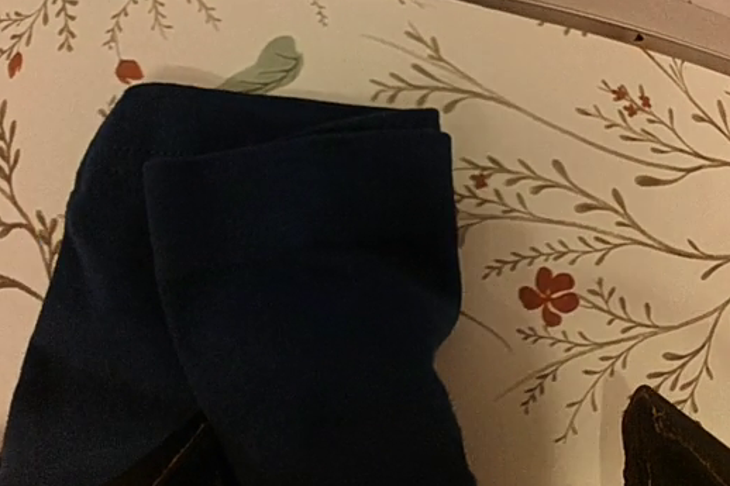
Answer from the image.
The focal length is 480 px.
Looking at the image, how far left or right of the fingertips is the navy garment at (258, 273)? left: 3.6 cm
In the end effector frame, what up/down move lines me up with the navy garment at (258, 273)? up: 2.9 cm
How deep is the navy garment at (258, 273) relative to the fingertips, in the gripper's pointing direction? 1.4 cm
